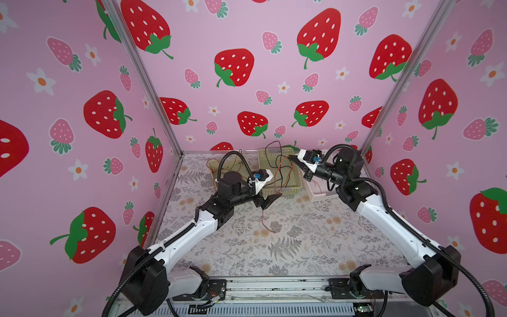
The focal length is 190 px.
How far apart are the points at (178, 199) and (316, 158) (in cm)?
78.4
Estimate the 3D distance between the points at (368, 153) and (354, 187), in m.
0.815
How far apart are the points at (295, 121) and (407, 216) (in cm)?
72.8
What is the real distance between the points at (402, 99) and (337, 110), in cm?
29.3
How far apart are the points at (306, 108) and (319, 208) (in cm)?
53.4
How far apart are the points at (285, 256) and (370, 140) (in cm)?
85.7
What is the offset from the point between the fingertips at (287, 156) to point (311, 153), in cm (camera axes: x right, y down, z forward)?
4.7, 0.0, -13.2
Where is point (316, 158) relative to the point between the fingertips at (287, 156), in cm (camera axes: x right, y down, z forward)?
6.3, 1.4, -12.7
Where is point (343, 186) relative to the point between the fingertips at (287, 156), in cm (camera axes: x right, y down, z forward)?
14.5, 9.4, -11.5
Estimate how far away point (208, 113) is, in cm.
106.4
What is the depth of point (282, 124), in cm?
112.4
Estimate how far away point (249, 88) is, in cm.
95.4
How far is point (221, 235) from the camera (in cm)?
89.1
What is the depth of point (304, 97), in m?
0.986
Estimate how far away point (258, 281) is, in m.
0.784
